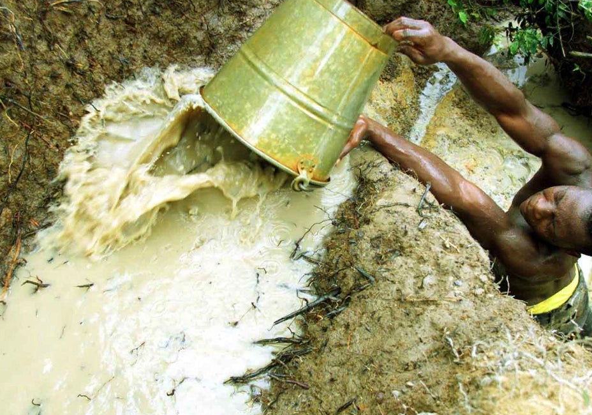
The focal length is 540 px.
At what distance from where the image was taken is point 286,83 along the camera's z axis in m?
2.36

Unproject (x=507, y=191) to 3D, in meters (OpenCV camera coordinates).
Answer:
(1.44, -0.11, 3.73)

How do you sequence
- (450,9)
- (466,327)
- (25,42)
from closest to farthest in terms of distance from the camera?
(466,327)
(25,42)
(450,9)

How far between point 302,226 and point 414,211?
61 cm

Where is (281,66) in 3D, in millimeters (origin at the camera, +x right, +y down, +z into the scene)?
(-66, -612, 2361)

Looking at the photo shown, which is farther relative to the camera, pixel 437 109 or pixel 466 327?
pixel 437 109

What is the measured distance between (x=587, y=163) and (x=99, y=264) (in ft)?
8.48

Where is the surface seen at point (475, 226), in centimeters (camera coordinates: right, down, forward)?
(100, 11, 304)

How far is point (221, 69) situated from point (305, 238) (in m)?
1.00

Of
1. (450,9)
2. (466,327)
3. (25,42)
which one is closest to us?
(466,327)

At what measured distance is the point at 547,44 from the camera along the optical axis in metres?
3.50

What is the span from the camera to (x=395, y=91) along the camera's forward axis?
3.71 m

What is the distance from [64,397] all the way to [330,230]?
1.56 metres

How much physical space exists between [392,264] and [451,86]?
188cm

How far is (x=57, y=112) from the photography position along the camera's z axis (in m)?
2.72

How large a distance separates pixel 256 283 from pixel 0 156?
1396mm

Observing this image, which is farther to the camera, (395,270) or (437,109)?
(437,109)

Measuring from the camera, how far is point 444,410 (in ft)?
6.05

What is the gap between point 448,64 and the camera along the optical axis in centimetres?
286

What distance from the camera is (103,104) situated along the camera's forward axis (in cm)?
286

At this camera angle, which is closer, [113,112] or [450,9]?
[113,112]

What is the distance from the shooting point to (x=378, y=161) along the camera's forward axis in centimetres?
305

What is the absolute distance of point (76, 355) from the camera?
2.48 meters
